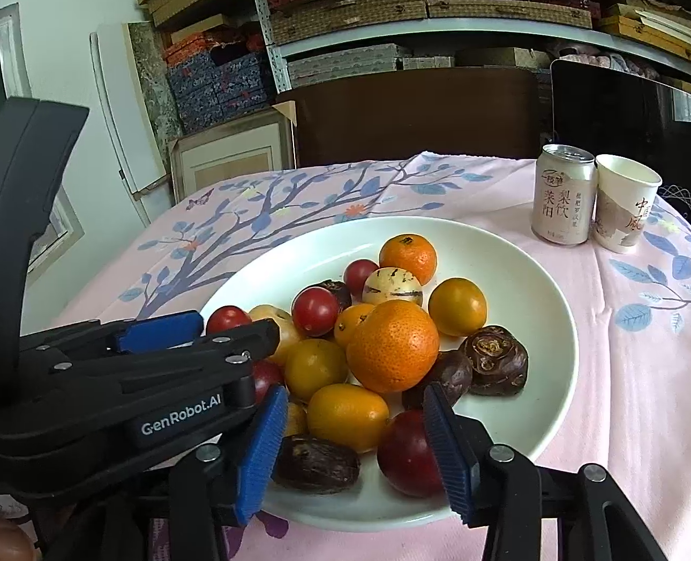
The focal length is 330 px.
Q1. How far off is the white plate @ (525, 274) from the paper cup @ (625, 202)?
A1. The distance is about 14.2 centimetres.

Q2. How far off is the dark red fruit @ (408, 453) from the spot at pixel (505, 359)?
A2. The distance is about 8.0 centimetres.

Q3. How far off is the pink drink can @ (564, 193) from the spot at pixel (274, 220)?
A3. The distance is about 34.5 centimetres.

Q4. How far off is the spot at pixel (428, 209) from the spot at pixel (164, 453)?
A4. The distance is about 35.2 centimetres.

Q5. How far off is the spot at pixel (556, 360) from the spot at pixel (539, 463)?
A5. The distance is about 5.8 centimetres.

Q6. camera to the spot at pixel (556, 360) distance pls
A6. Around 15.3 centimetres.

